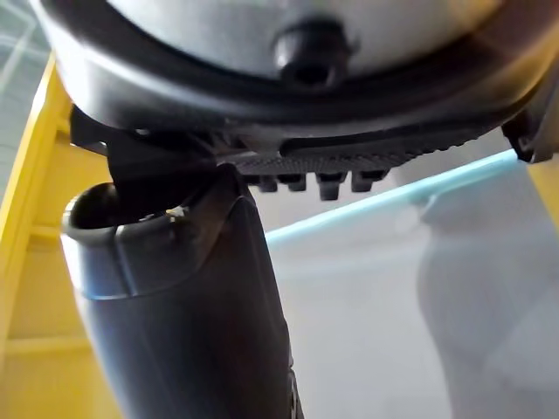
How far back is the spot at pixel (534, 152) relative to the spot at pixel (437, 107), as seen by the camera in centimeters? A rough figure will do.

In this image, the spot at pixel (534, 152) is behind the spot at pixel (437, 107) by roughly 6 centimeters.

